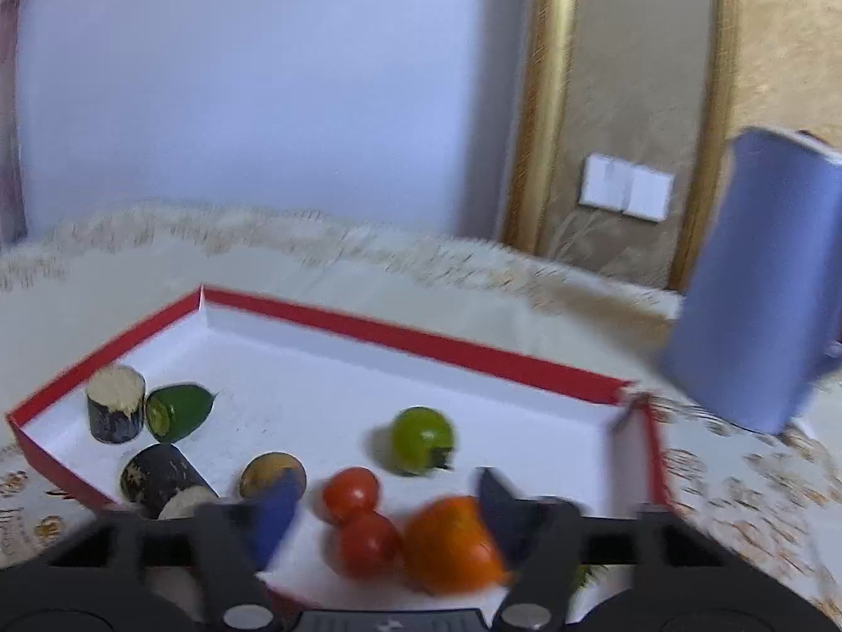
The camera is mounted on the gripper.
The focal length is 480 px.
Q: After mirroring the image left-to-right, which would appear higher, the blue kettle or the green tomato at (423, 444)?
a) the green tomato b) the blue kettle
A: b
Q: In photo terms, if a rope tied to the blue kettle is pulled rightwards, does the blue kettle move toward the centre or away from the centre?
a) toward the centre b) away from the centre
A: b
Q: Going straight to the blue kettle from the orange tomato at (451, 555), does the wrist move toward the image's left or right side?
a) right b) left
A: a
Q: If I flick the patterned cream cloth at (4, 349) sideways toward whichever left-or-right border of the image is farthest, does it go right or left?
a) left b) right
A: b
